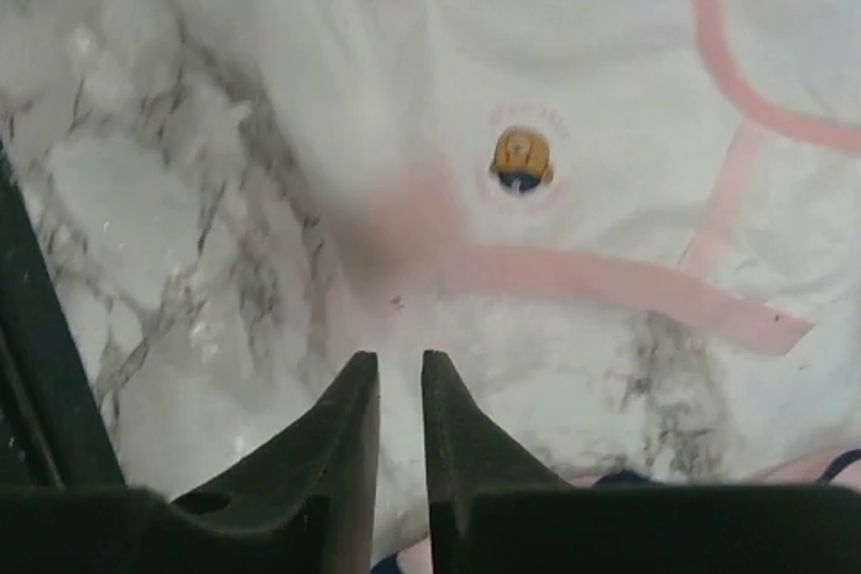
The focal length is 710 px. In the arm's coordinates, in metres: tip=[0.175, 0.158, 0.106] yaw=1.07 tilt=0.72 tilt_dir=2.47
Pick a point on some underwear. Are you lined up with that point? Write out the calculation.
Underwear: at (614, 74)
Going straight down, the gripper lands at: (372, 288)
Gap right in the image ≈ 0.085 m
Gap up in the image ≈ 0.073 m
Image right, in the arm's axes = (cos(yaw), sin(yaw)) = (cos(1.07), sin(1.07)) = (0.480, 0.877)
Image up, in the arm's axes = (-sin(yaw), cos(yaw)) = (-0.877, 0.480)
Move = gap right × image right + gap up × image up = 0.085 × (0.480, 0.877) + 0.073 × (-0.877, 0.480) = (-0.023, 0.110) m
New position = tip + move = (0.175, 0.158) + (-0.023, 0.110) = (0.152, 0.268) m
Length of the move = √((-0.023)² + 0.110²) = 0.112 m
Lined up (within 0.02 m)? 0.112 ≥ 0.02, so no
